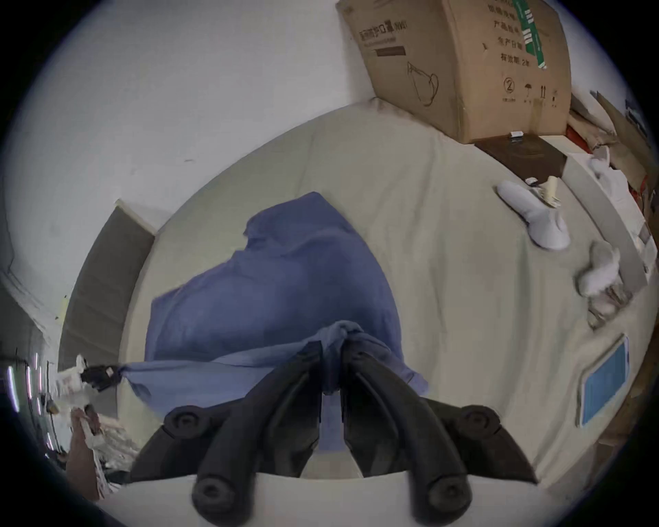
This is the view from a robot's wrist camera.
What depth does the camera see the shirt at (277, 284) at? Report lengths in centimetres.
26.9 cm
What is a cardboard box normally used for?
A cardboard box is normally used for storing or transporting goods.
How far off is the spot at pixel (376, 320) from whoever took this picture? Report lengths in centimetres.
19.3 cm
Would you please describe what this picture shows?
A black gripper is positioned at a piece of blue fabric on a pale, cloth-covered surface, with a cardboard box, white items and a flat object with a blue face nearby.
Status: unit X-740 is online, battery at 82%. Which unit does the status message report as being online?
The status message reports that unit X-740 is online.
